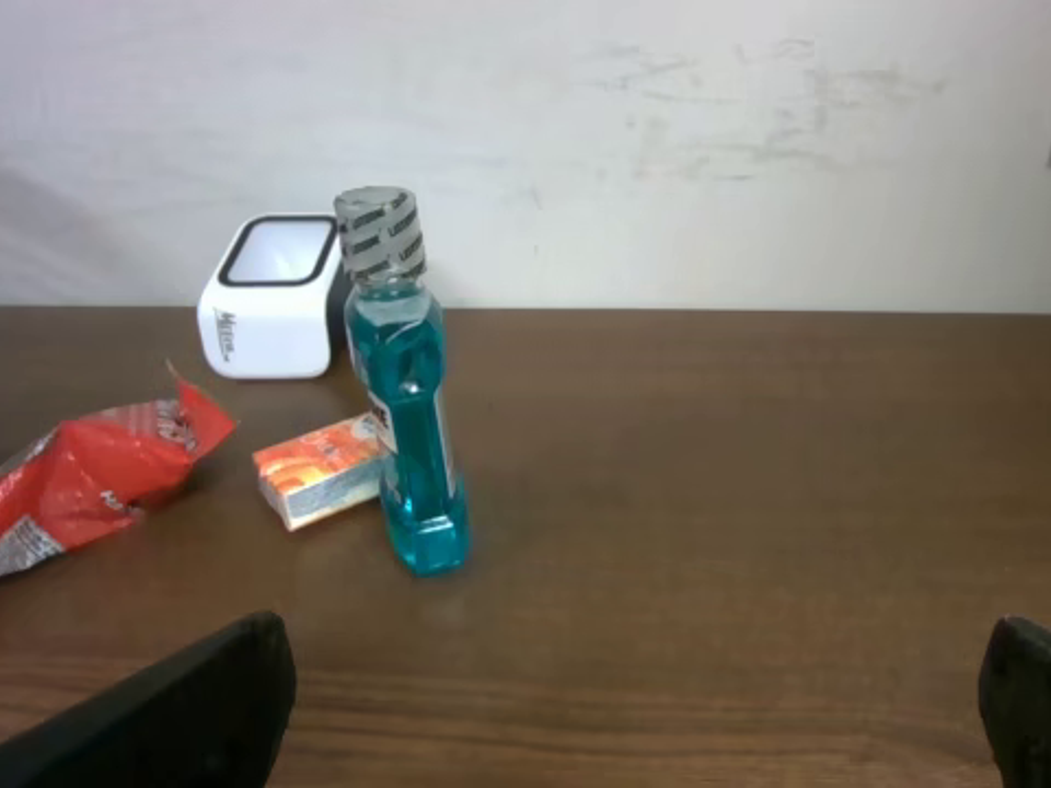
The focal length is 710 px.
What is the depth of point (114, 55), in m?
0.54
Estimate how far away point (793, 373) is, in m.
0.53
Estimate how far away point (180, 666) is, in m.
0.07
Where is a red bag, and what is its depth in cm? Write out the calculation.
Location: (66, 493)
Endpoints: (53, 431), (98, 536)
Size in the image = √((98 - 53)² + (536 - 431)²) = 114 px
Real size ≈ 5.6 cm
Depth = focal length × real size / size in the image = 710 × 5.6 / 114 = 34.9 cm
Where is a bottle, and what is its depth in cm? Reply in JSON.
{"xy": [393, 314], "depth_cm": 27.9}
